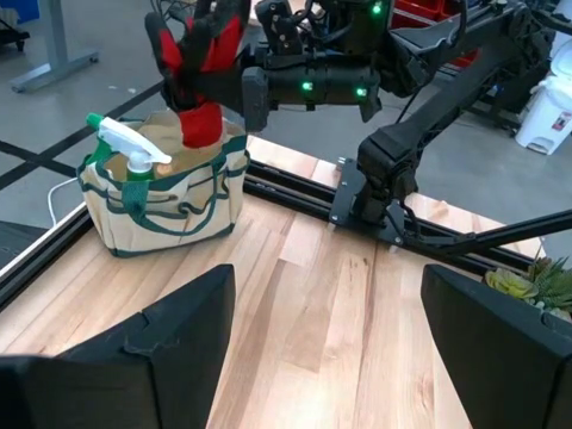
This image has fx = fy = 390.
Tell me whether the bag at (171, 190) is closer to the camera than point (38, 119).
yep
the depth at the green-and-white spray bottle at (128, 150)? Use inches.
17 inches
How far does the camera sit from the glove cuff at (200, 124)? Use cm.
46 centimeters
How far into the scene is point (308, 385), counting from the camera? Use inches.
17 inches
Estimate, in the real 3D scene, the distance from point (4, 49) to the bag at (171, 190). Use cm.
304 centimeters
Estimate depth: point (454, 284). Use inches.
3 inches
